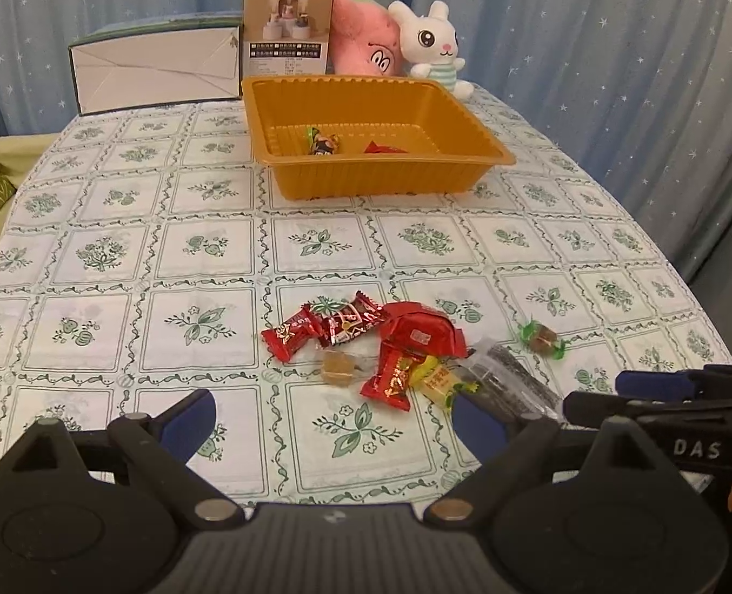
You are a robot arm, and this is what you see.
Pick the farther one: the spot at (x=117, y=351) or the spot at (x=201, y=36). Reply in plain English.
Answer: Ranking the spot at (x=117, y=351) and the spot at (x=201, y=36) by depth, the farther comes out as the spot at (x=201, y=36).
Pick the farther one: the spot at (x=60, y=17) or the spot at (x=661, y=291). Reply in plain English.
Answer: Ranking the spot at (x=60, y=17) and the spot at (x=661, y=291) by depth, the farther comes out as the spot at (x=60, y=17).
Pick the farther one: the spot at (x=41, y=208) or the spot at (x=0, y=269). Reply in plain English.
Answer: Ranking the spot at (x=41, y=208) and the spot at (x=0, y=269) by depth, the farther comes out as the spot at (x=41, y=208).
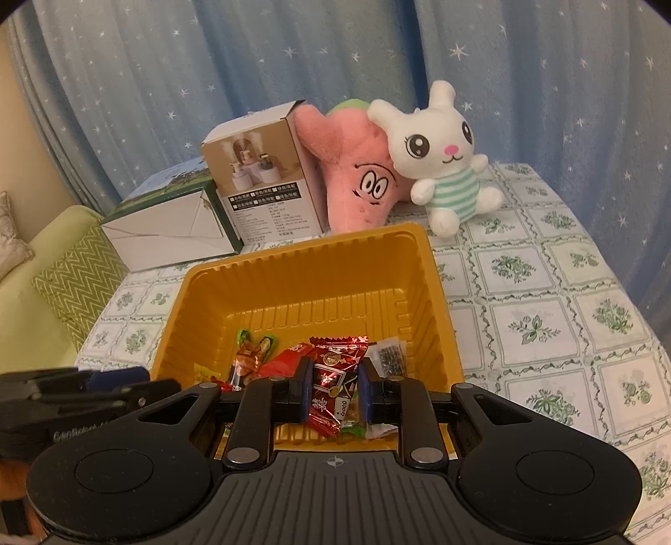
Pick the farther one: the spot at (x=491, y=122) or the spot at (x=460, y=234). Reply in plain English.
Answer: Ranking the spot at (x=491, y=122) and the spot at (x=460, y=234) by depth, the farther comes out as the spot at (x=491, y=122).
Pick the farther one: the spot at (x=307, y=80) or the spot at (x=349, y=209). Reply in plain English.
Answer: Ranking the spot at (x=307, y=80) and the spot at (x=349, y=209) by depth, the farther comes out as the spot at (x=307, y=80).
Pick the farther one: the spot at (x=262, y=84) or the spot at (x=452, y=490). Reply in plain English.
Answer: Ranking the spot at (x=262, y=84) and the spot at (x=452, y=490) by depth, the farther comes out as the spot at (x=262, y=84).
